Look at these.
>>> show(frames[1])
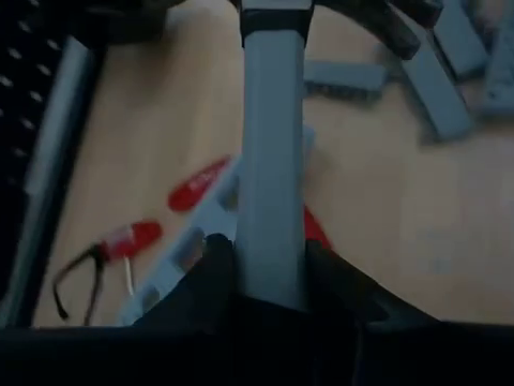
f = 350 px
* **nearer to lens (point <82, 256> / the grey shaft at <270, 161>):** the grey shaft at <270, 161>
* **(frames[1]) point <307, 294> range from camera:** 8.5 cm
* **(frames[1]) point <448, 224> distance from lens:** 19.9 cm
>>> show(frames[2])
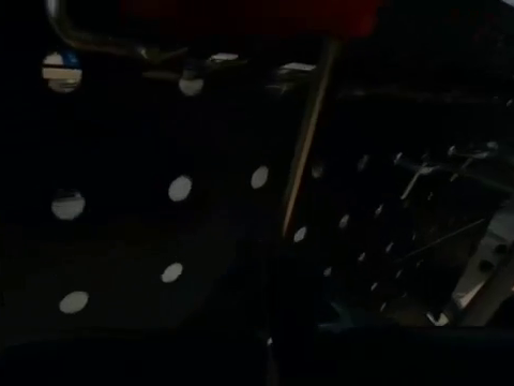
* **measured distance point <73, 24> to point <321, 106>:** 8.7 cm
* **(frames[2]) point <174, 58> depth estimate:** 8.6 cm
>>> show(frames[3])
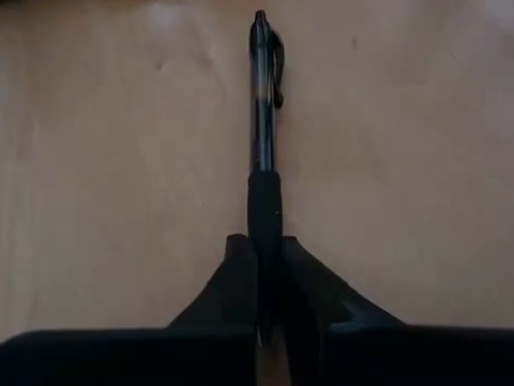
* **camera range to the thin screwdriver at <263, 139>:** 11.2 cm
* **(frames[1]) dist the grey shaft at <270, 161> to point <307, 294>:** 3.7 cm
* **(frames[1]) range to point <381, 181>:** 22.2 cm
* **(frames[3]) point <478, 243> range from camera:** 10.0 cm
